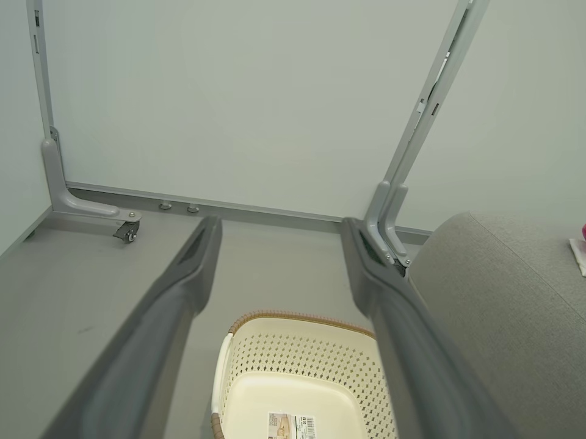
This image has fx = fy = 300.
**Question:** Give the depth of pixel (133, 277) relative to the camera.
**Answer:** 0.69 m.

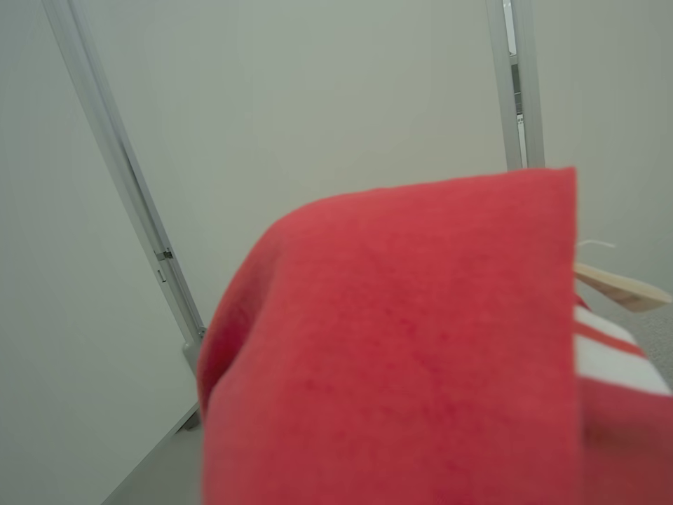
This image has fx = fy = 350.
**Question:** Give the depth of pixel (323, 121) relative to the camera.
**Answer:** 0.82 m.

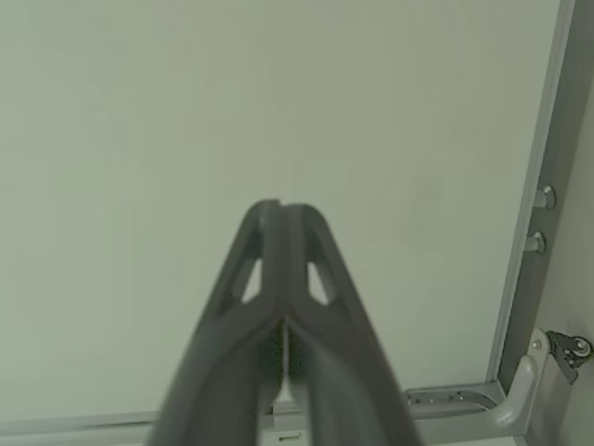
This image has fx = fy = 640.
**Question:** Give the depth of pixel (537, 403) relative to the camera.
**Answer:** 1.10 m.

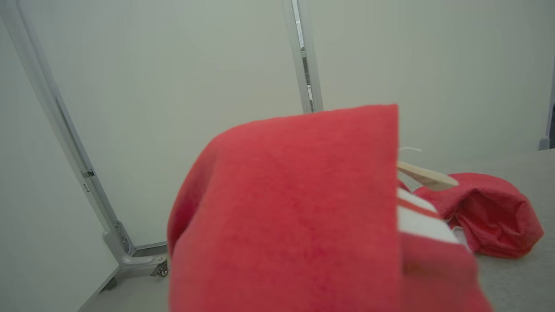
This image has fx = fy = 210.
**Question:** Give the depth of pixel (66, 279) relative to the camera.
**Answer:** 0.68 m.

